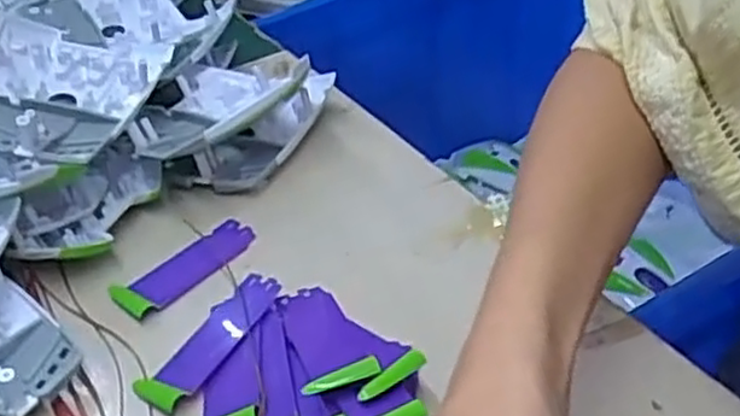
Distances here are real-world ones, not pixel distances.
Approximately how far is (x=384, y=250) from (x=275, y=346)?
3.36 inches

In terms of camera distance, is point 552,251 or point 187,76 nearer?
point 552,251

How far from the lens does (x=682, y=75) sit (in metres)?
0.343

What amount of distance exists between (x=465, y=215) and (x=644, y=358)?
4.65 inches

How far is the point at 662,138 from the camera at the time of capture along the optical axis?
0.354 m

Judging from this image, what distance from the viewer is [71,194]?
0.440 meters

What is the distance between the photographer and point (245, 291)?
1.287ft

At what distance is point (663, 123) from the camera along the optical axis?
35.0cm

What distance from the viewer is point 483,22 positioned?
875 mm

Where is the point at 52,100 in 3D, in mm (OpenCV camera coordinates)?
(-172, -58, 442)

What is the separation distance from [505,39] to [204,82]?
1.549 feet

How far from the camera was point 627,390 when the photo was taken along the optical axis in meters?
0.338

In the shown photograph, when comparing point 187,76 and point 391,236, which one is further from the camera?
point 187,76

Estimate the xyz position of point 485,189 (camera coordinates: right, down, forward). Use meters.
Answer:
(0.132, -0.021, 0.944)

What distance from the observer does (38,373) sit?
361 mm

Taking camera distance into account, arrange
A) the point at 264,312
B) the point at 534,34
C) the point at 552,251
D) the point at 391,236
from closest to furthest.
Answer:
1. the point at 552,251
2. the point at 264,312
3. the point at 391,236
4. the point at 534,34

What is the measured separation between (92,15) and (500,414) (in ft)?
1.380

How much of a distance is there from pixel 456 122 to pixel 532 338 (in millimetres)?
690

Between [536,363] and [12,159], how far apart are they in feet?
0.942

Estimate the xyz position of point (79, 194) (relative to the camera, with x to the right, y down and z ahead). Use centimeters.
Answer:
(-15.7, -0.7, 44.0)

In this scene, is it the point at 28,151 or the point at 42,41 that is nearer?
the point at 28,151

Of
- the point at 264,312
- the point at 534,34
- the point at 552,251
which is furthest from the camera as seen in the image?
the point at 534,34

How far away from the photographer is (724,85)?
0.334 m
